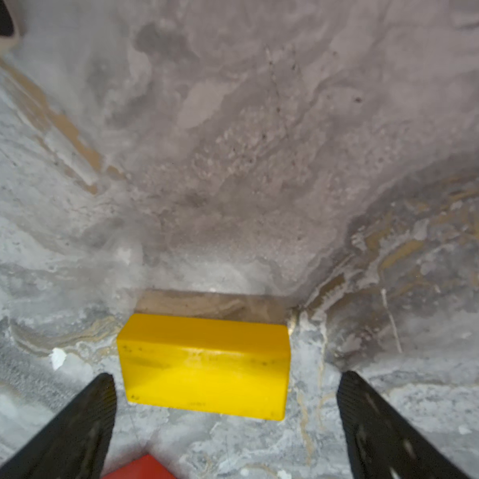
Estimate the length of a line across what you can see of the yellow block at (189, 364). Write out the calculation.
Actual size ≈ 5.4 cm
Edges: (119, 359), (288, 373)
Size in the image = √((288 − 119)² + (373 − 359)²) = 170 px
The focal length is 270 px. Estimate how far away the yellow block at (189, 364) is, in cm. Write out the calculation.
Depth = focal length × actual size / size in the image = 270 × 5.4 / 170 = 8.6 cm
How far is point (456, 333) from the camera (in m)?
0.09
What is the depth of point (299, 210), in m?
0.08
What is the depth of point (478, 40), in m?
0.06
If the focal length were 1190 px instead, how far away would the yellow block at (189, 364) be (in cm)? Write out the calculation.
Depth = focal length × actual size / size in the image = 1190 × 5.4 / 170 = 37.8 cm
